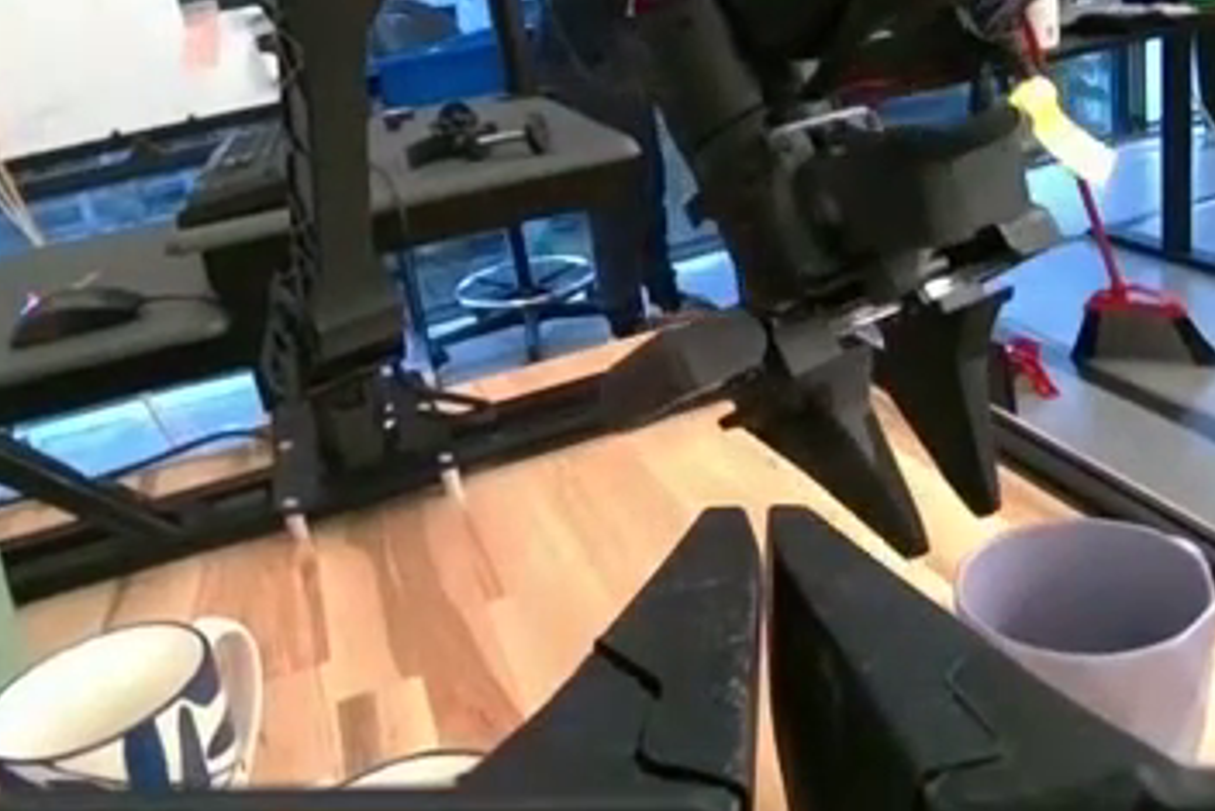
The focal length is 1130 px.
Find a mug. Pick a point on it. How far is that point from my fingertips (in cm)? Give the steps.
Where the fingertips would meet: pixel (766, 551), depth: about 10.9 cm
Mug: pixel (1092, 626), depth: about 42.9 cm
Forward = object depth - fingertip depth = 42.9 - 10.9 = 32.0 cm
Right of the fingertips: about 15.6 cm
Down from the fingertips: about 8.4 cm
Distance = sqrt(forward^2 + right^2 + down^2) = sqrt(32.0^2 + 15.6^2 + 8.4^2) = 36.6 cm
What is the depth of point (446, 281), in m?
3.568
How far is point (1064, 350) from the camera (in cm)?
297.6
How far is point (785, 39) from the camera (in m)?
0.363
